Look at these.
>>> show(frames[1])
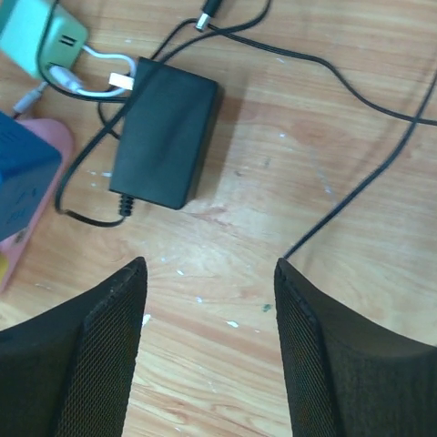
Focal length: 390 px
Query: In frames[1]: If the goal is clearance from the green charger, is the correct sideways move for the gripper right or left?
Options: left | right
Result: right
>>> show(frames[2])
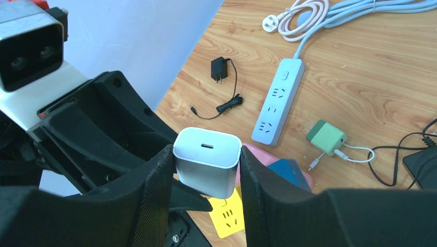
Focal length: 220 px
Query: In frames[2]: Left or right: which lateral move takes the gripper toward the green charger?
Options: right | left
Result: right
